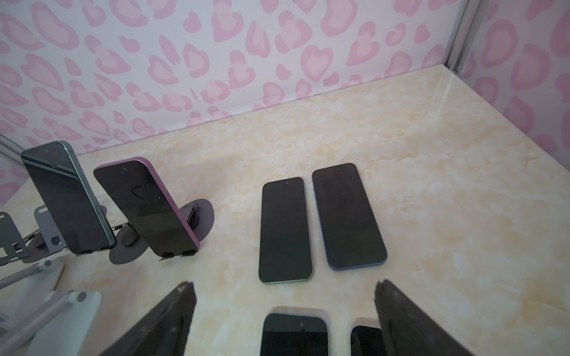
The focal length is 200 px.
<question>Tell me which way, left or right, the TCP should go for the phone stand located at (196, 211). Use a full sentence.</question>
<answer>Compared with the jaws, the phone stand located at (196, 211) is off to the left.</answer>
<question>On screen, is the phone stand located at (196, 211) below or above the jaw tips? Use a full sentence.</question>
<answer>In the picture, the phone stand located at (196, 211) is above the jaw tips.</answer>
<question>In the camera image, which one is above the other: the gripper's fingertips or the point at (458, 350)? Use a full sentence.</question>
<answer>In the camera image, the gripper's fingertips are above the point at (458, 350).</answer>
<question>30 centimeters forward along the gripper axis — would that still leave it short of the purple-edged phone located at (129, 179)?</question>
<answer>No.</answer>
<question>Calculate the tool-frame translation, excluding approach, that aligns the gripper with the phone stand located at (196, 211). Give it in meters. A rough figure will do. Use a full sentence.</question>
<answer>The in-plane displacement from the gripper axis to the phone stand located at (196, 211) amounts to 0.15 meters to the left and 0.12 meters down.</answer>
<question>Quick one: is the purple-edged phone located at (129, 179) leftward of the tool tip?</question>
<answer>Yes.</answer>
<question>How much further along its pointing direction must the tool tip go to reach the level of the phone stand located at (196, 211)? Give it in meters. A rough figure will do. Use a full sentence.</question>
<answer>The remaining forward travel before the fingers are even with the phone stand located at (196, 211) is 0.22 meters.</answer>
